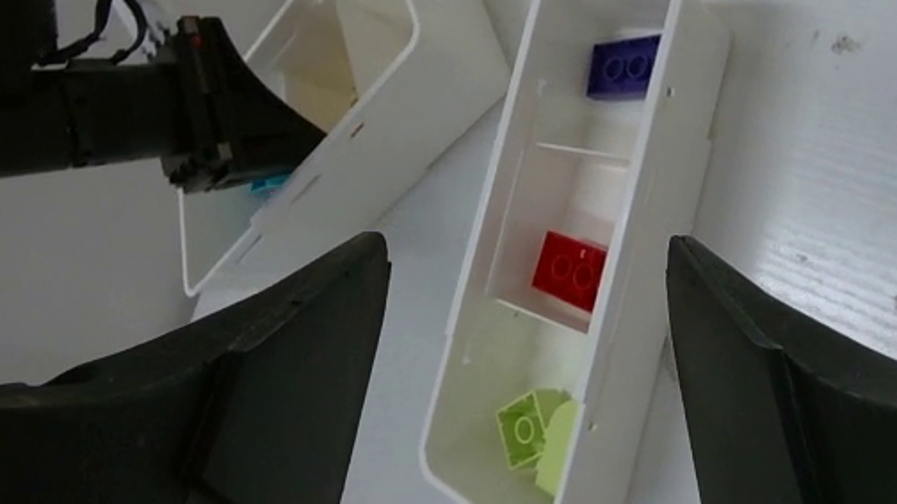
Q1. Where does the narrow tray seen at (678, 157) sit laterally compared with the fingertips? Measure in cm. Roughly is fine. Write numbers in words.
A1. right by six centimetres

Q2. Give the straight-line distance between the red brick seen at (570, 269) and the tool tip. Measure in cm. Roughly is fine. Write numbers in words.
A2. twenty-two centimetres

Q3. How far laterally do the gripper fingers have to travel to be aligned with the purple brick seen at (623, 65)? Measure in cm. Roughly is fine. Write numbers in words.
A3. right by four centimetres

